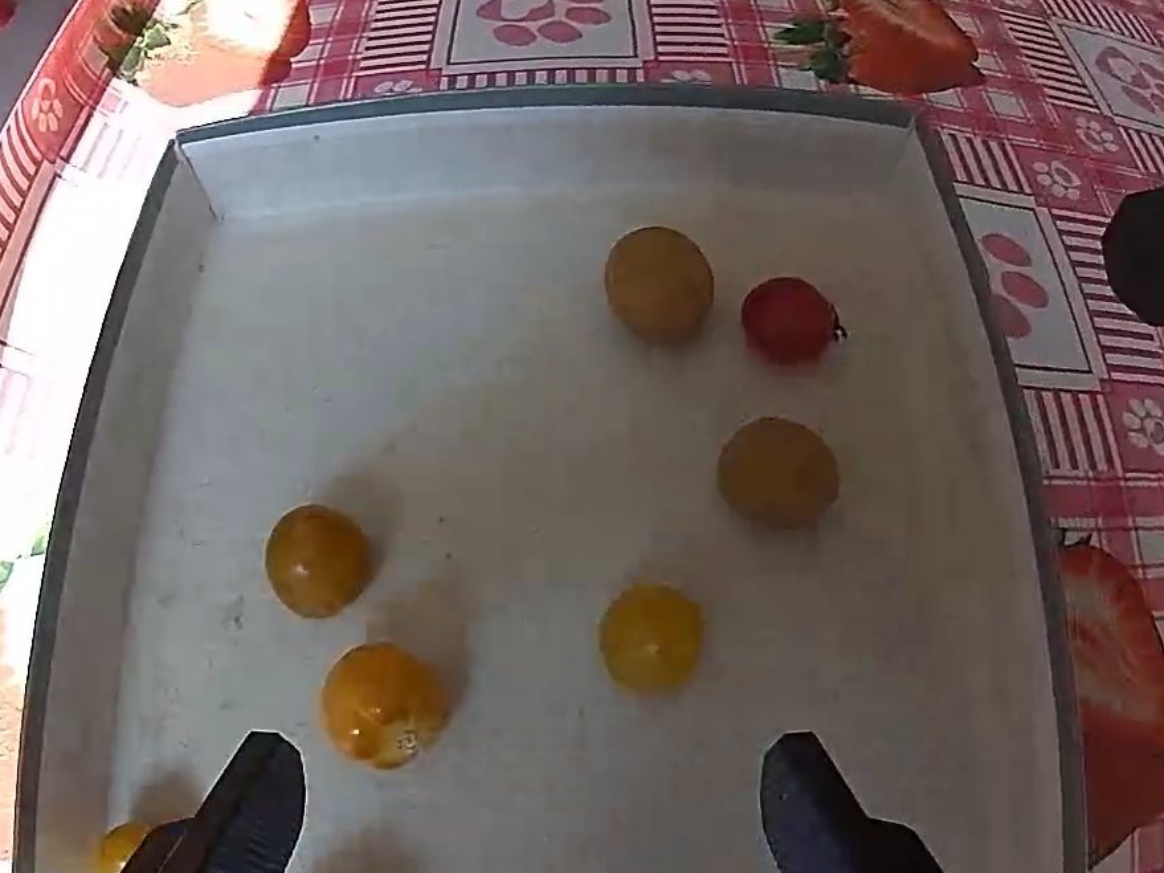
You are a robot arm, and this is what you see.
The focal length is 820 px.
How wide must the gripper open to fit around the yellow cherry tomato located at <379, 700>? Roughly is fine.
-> 24 mm
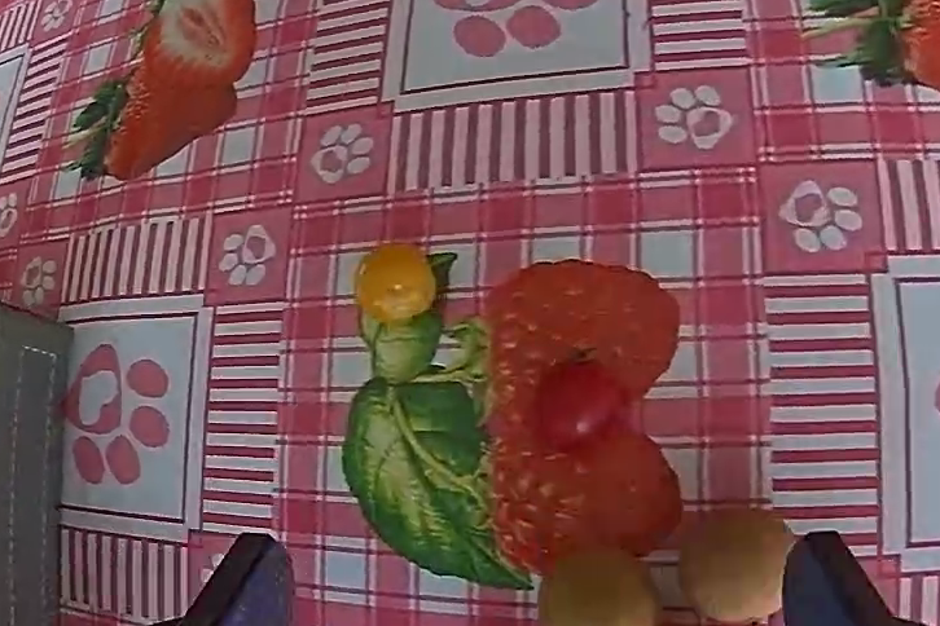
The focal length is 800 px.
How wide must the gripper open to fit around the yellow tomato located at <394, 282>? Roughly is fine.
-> 21 mm
